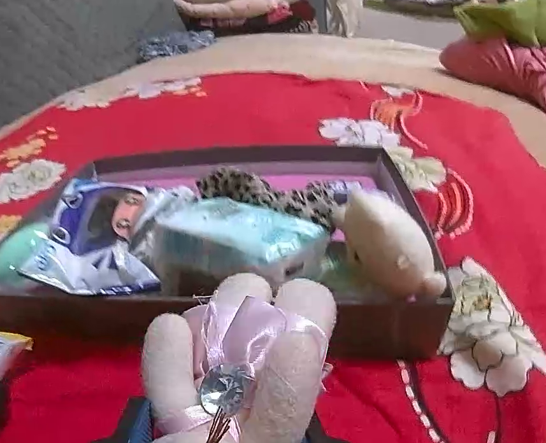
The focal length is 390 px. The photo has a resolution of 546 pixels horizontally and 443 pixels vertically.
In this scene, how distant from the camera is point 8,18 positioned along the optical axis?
72.2 centimetres

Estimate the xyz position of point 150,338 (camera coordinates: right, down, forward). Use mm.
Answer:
(-38, 36, 116)

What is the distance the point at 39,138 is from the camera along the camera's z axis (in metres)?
0.54

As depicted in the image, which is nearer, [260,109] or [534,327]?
[534,327]

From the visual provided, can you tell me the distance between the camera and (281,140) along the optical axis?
0.47 meters

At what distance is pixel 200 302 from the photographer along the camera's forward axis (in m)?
0.18

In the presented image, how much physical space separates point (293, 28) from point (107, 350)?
197.2 cm

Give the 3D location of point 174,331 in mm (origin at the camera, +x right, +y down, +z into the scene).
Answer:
(-31, 34, 117)

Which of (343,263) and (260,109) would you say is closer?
(343,263)

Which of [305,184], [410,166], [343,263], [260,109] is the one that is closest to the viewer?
[343,263]

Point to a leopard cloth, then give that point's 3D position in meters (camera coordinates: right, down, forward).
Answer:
(262, 190), at (-0.006, -0.019, 0.241)

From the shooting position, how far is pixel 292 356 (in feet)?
0.34

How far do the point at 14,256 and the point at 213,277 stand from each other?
5.59 inches

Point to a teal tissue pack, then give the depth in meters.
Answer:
[236, 238], 0.176 meters

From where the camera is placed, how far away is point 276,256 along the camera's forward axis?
0.545 feet

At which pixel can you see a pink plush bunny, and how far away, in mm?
(230,410), 100 mm

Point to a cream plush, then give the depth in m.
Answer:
(389,244), 0.167 m

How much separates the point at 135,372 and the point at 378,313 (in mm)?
128

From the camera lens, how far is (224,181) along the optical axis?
0.25 m

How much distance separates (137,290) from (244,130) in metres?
0.34

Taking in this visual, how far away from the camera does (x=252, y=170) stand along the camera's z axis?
0.39 meters
